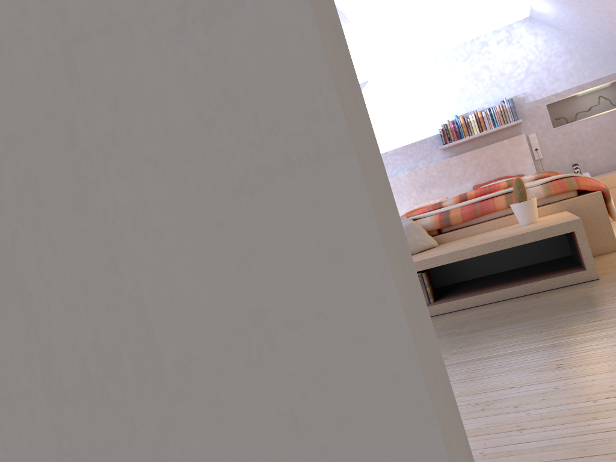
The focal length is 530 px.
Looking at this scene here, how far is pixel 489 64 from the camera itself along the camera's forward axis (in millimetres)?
6021

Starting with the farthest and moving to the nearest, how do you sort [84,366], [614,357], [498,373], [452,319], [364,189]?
[452,319], [498,373], [614,357], [84,366], [364,189]

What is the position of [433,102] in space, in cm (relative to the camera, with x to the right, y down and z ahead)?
(147, -151, 626)

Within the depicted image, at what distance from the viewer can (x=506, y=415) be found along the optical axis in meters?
1.40

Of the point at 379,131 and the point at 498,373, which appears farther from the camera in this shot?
the point at 379,131

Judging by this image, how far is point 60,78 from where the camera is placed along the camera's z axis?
1.09 meters

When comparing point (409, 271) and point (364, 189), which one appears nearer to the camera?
point (364, 189)

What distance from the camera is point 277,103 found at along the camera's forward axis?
934 millimetres

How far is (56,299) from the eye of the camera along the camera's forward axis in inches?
45.0

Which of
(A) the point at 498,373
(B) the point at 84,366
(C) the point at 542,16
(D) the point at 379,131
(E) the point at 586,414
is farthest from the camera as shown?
(D) the point at 379,131

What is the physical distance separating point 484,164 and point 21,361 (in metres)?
5.61

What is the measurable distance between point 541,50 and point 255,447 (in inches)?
236

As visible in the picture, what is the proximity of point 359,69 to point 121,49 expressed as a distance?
5.81m

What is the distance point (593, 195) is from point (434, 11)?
9.84 ft

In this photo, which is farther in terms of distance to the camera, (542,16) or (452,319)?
(542,16)

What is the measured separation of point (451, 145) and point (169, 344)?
5.45 meters

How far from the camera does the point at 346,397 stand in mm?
941

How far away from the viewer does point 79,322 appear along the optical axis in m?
1.13

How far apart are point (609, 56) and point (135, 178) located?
19.8ft

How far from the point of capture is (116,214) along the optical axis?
42.2 inches

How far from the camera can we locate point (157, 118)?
3.34 feet

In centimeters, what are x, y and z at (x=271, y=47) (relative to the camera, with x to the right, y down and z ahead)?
(-6, -32, 93)

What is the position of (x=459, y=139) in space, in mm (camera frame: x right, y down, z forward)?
(1701, -1032, 5999)
